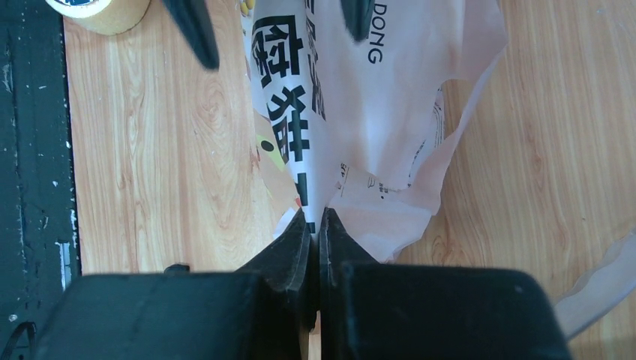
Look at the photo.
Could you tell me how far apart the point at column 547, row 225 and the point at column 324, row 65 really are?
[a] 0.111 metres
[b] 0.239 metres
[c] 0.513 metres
b

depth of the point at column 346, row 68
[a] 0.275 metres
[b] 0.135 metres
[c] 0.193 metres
b

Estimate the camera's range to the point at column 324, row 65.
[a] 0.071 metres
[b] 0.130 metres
b

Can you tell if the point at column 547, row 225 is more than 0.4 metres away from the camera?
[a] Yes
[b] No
b

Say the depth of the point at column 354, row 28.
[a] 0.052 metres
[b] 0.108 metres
b

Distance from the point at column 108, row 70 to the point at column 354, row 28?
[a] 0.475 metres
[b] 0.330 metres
b

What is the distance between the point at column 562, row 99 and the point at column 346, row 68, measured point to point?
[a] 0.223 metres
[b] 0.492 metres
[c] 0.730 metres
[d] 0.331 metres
a

